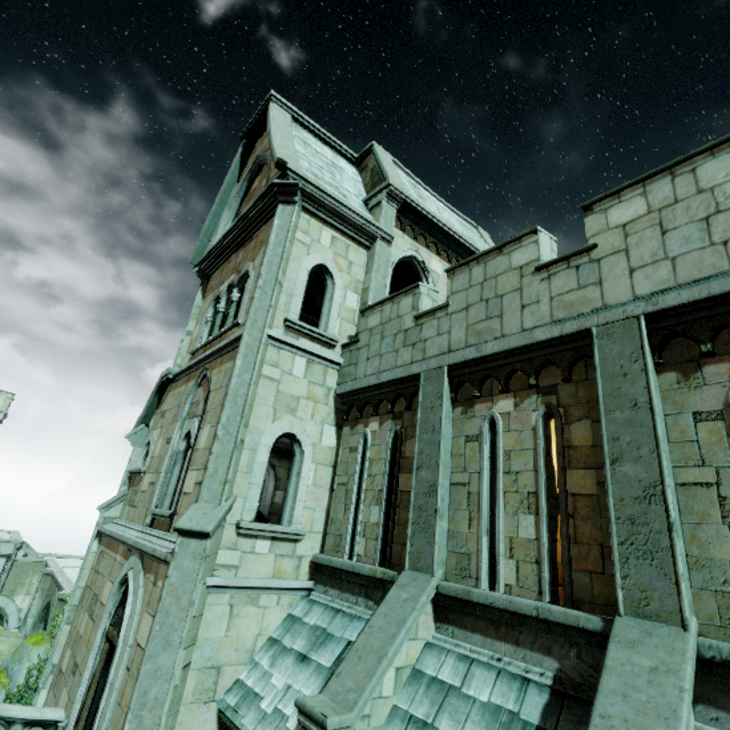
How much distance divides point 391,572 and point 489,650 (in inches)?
77.0

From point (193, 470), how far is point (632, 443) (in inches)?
326

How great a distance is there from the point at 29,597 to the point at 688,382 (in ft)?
152

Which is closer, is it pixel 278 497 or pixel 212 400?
pixel 212 400

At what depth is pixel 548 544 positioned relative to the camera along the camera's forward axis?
5534 millimetres

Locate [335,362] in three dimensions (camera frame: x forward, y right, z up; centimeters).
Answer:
(1039, -71, 9)

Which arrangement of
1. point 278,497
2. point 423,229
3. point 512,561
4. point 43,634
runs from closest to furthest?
1. point 512,561
2. point 423,229
3. point 278,497
4. point 43,634

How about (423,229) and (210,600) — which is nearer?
(210,600)

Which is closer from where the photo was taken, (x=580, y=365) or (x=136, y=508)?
(x=580, y=365)

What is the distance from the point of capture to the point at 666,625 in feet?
13.7

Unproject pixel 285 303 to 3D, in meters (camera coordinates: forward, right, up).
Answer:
(9.97, -1.86, 1.46)

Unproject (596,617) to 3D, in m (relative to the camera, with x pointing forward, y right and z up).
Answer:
(4.74, 2.53, -2.75)

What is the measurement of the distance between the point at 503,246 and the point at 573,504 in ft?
14.5

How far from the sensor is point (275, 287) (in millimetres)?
9610

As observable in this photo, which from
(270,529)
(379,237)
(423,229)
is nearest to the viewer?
(270,529)

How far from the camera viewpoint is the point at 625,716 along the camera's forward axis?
148 inches

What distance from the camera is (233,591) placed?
802cm

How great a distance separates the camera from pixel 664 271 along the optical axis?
17.0 feet

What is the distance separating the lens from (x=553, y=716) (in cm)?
462

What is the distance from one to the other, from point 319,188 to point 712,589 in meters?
10.4

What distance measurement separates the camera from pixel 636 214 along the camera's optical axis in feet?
18.7

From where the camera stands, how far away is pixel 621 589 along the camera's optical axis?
456 centimetres

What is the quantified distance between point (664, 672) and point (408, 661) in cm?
326
